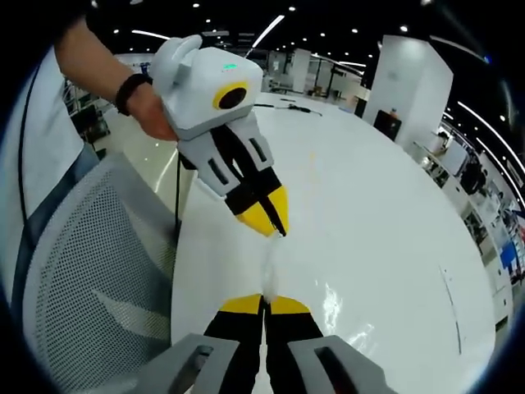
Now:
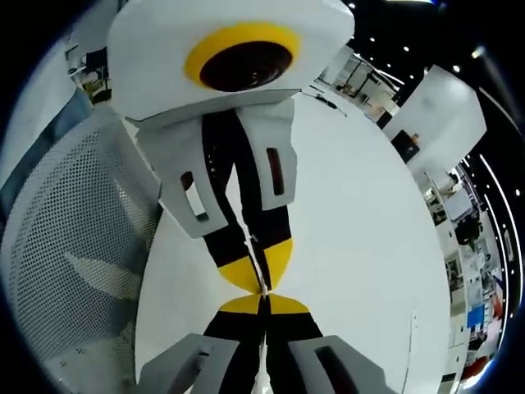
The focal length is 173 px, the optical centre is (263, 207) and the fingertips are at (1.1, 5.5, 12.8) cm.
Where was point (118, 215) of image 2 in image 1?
[137, 252]
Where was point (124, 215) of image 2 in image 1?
[143, 251]
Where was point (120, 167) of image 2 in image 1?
[135, 202]
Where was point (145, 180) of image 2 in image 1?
[159, 213]
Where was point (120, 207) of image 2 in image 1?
[139, 242]
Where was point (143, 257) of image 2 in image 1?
[167, 292]
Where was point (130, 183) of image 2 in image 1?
[145, 217]
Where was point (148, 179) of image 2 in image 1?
[161, 212]
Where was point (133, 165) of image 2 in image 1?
[146, 200]
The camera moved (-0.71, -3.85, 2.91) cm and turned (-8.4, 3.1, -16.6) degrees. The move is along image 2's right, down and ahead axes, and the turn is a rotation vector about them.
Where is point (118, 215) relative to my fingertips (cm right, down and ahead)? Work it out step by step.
In image 1: (137, 252)
Lens distortion: too large to triangulate
Estimated depth ~ 15.3 cm
Right of the camera ~ -17.4 cm
Down from the camera ~ 0.9 cm
Offset = (right, down, depth) - fingertips = (-17.4, 0.9, 15.3) - (1.1, 5.5, 12.8) = (-18.5, -4.6, 2.5) cm
Would the fingertips close on that exact spot? no
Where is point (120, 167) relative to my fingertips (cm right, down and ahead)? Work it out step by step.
In image 1: (135, 202)
Lens distortion: large, but it has little effect on this depth
Without the rotation = (135, 202) rotated by (8.4, -3.1, 16.6) degrees = (127, 135)
Shift in y = 135 - 167 = -32 px
Pixels from centre = 135 - 207 = -72 px
Depth = (focal length * move down - pixels from centre * move ahead) / shift = (173 * (-3.85) - (-72) * 2.91) / (-32) = (-666.05 - (-209.52)) / (-32) = -456.53 / (-32) = 14.3 cm
Right of the camera ~ -16.2 cm
Down from the camera ~ -4.6 cm
Offset = (right, down, depth) - fingertips = (-16.2, -4.6, 14.3) - (1.1, 5.5, 12.8) = (-17.3, -10.1, 1.5) cm
Would the fingertips close on that exact spot? no
